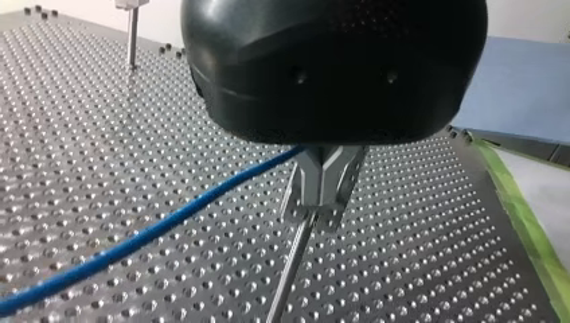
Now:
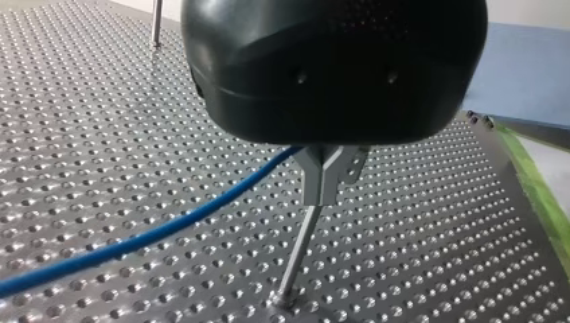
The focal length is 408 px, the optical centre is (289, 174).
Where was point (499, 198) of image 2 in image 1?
[480, 217]
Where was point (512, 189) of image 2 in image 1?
[492, 206]
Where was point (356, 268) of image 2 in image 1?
[341, 302]
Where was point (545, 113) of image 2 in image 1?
[521, 126]
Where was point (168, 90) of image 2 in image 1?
[145, 116]
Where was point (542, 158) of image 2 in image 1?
[520, 172]
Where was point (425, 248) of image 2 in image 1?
[409, 276]
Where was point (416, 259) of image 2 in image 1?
[400, 288]
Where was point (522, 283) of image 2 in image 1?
[505, 307]
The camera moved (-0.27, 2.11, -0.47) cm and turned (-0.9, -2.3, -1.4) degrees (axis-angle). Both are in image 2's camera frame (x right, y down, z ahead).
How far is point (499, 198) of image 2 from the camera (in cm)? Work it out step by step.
Match in image 1: (480, 217)
Lens distortion: small
Corrected for the turn = (480, 217) rotated by (0.9, 2.3, 1.4) degrees = (499, 216)
Disparity in y = 216 − 198 = 18 px
Pixels from centre = 216 − 174 = 42 px
Depth = (focal length × move down − pixels from centre × move ahead) / disparity = (408 × 2.11 − 42 × (-0.47)) / 18 = (860.88 − (-19.74)) / 18 = 880.62 / 18 = 48.9 cm
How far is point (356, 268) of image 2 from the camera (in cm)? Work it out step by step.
Match in image 1: (341, 302)
Lens distortion: small
Corrected for the turn = (341, 302) rotated by (0.9, 2.3, 1.4) degrees = (354, 297)
Disparity in y = 297 − 268 = 29 px
Pixels from centre = 297 − 174 = 123 px
Depth = (focal length × move down − pixels from centre × move ahead) / disparity = (408 × 2.11 − 123 × (-0.47)) / 29 = (860.88 − (-57.81)) / 29 = 918.69 / 29 = 31.7 cm
